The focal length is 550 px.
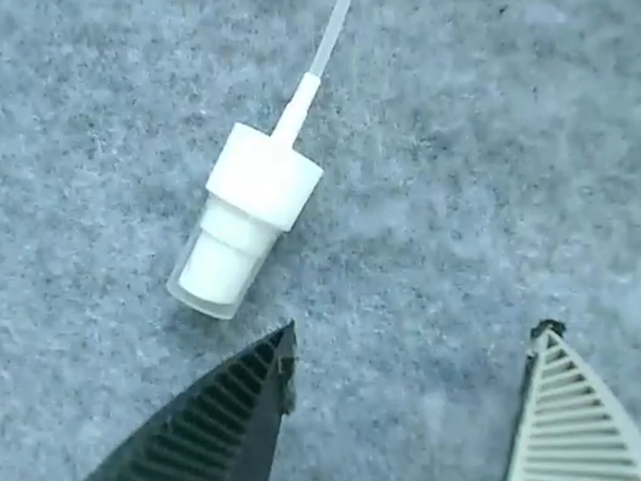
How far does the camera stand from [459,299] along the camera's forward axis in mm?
129

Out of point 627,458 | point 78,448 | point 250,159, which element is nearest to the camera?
point 627,458

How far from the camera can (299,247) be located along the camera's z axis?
0.443 ft

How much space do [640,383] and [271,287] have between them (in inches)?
3.40

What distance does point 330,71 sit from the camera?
0.452ft

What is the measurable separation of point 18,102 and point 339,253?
9.7 centimetres

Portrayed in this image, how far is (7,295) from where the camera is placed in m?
0.145

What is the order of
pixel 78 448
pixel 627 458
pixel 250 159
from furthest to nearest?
pixel 78 448 → pixel 250 159 → pixel 627 458

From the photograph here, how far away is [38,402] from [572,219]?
0.140 metres

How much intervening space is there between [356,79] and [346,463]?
3.66 inches

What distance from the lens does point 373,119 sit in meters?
0.135

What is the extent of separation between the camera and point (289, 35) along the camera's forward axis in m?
0.140

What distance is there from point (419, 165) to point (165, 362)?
80 millimetres

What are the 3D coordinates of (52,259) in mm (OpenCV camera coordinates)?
(-71, 5, 144)

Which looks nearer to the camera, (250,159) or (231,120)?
(250,159)

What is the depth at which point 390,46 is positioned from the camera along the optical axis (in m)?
0.136

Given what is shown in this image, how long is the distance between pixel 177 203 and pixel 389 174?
0.054m

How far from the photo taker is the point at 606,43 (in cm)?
13.0

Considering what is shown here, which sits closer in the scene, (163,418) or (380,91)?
(163,418)

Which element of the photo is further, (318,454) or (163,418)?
(318,454)

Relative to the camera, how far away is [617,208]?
0.126 meters

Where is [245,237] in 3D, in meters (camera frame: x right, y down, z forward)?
(-0.016, -0.001, 0.118)

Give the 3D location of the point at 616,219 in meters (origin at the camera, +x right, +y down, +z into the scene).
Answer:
(0.067, -0.005, 0.126)
